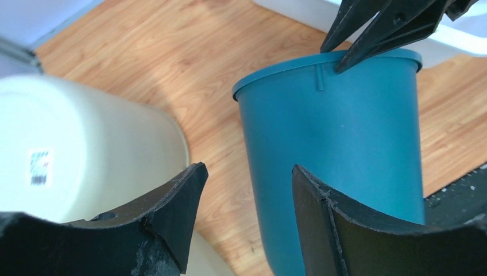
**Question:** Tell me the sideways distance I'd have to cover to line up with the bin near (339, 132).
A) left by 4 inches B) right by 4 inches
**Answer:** B

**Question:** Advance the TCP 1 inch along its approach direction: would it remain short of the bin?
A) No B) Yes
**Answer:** B

